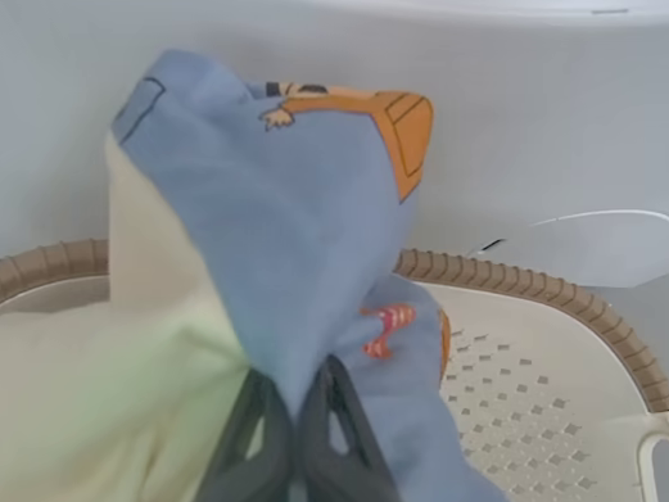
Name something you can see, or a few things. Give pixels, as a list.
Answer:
- cream garment (46, 430)
- light blue garment (290, 238)

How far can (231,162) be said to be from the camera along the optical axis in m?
0.11

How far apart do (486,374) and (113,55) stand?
22.4cm

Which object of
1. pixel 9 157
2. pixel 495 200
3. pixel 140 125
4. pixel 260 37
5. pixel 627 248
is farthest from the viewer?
pixel 627 248

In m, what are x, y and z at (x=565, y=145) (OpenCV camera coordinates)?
(0.083, -0.038, 0.234)

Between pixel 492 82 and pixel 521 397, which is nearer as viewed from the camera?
pixel 492 82

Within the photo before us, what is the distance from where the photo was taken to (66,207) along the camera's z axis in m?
0.24

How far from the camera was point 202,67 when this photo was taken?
12.2 centimetres

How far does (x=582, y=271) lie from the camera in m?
0.40

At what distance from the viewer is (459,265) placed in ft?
0.82

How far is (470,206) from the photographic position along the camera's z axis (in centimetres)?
28.1

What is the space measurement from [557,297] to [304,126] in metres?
0.18

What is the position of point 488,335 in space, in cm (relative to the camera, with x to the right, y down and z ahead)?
(6.7, 3.8, 28.3)

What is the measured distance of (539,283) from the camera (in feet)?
0.84

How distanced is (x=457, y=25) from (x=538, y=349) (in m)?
0.16

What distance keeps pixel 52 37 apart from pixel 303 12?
60 millimetres

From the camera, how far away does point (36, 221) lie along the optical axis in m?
0.25

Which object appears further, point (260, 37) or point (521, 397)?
point (521, 397)
